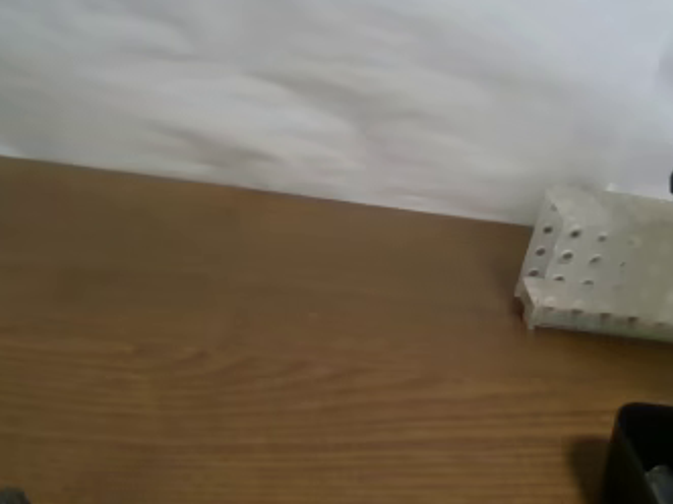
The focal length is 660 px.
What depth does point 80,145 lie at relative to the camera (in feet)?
2.028

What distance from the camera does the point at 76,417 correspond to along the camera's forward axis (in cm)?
34.1

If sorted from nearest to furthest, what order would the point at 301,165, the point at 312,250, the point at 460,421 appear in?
the point at 460,421 → the point at 312,250 → the point at 301,165

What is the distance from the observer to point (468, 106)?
1.956 ft

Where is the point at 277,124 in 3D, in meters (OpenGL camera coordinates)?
(-0.053, 0.114, -0.607)

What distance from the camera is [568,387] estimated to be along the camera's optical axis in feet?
1.385

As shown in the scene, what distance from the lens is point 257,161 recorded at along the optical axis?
62.3 cm

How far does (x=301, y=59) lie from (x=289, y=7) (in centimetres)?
4.3

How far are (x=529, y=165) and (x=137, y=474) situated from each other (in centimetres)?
45.6

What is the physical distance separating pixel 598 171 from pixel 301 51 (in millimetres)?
298

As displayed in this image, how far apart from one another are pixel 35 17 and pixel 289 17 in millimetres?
212

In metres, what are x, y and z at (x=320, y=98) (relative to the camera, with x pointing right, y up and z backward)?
(-0.014, 0.136, -0.594)

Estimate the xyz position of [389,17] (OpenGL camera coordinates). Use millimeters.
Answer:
(45, 196, -562)

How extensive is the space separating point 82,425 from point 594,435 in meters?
0.289

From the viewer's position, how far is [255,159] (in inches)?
24.48

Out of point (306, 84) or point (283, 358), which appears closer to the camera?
point (283, 358)

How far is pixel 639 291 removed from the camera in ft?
1.544

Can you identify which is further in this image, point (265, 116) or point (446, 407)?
point (265, 116)

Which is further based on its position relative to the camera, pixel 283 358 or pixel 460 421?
pixel 283 358

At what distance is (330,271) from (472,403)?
0.548 feet

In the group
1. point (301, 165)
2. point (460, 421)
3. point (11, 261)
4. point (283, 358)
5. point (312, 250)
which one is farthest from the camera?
point (301, 165)

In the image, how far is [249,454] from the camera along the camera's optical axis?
334 millimetres

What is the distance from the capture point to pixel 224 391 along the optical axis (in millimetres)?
374
